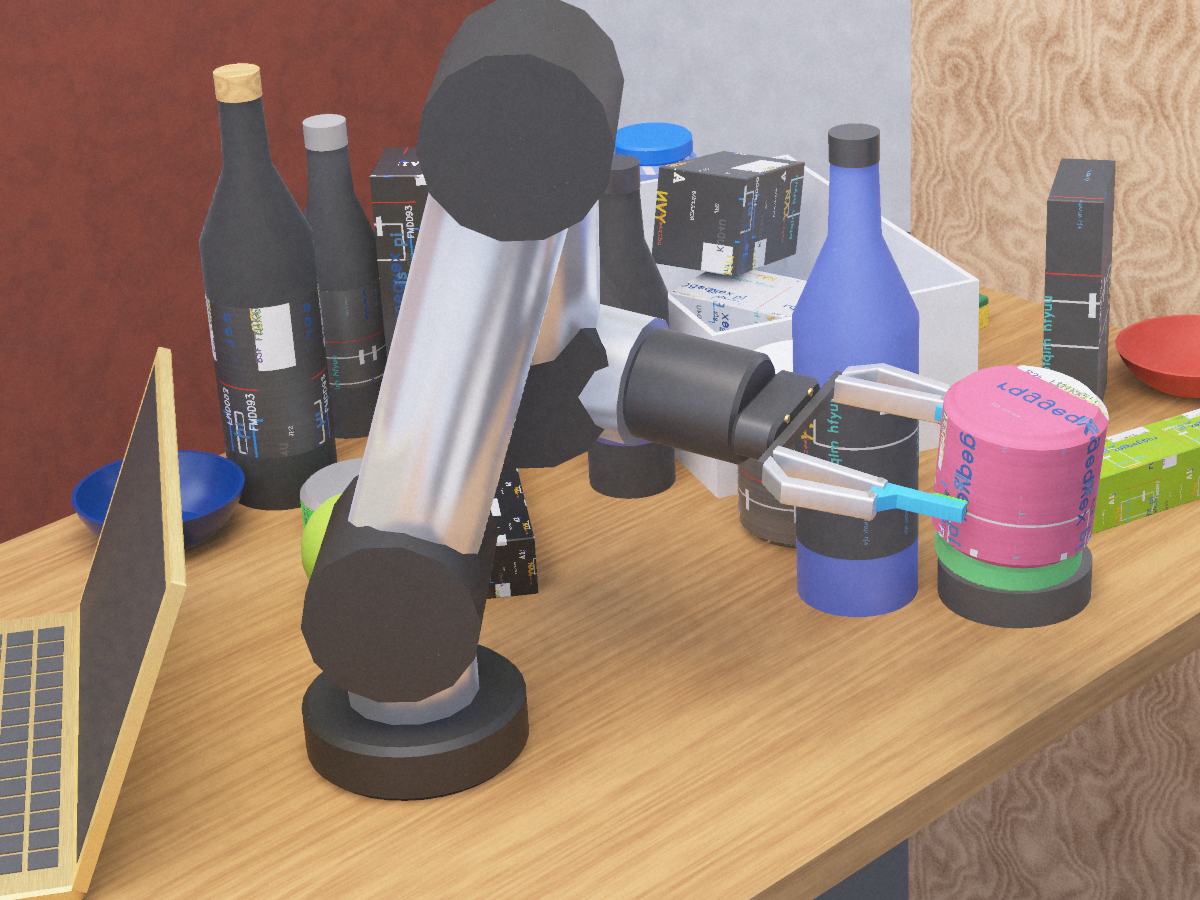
Operator: What's farther from the viewpoint: the jar @ (1019, 475) or the bottle @ (264, 309)? Use a full sentence.
Robot: In terms of distance to the camera, between the jar @ (1019, 475) and the bottle @ (264, 309) the larger belongs to the bottle.
Operator: Depth check: which is nearer the camera, point (939, 672) or the box @ (1079, 271)? Use a full sentence.
Robot: Between point (939, 672) and the box @ (1079, 271), the lens is nearest to point (939, 672).
Operator: Is point (795, 41) nearer the camera than point (1143, 503), or is it the reverse? Use a full sentence.
Robot: The nearer to the camera, of point (795, 41) and point (1143, 503), is point (1143, 503).
Operator: Report the point-to-point distance between point (870, 305) and the box @ (1079, 271). A rough figure will do. Use a full sentence.
Robot: The distance from point (870, 305) to the box @ (1079, 271) is 1 ft.
Operator: Ranking point (1102, 393) and point (366, 207) by distance from the camera, which comes out farther? Use a full sentence.
Robot: Depth comparison of point (1102, 393) and point (366, 207): the farther is point (366, 207).
Operator: what is distance of point (518, 666) to the camera
A rough figure will do. Use a full sentence.
Robot: Looking through the camera, point (518, 666) is about 5 ft away.
Operator: What's the distance between the jar @ (1019, 475) and the bottle @ (264, 309)? A rough figure will do. Use a full sentence.
Robot: The distance from the jar @ (1019, 475) to the bottle @ (264, 309) is 2 ft.
Operator: I want to know how far point (870, 305) is from the camera. A rough figure will do. Use a full sentence.
Robot: The depth of point (870, 305) is 5 ft.
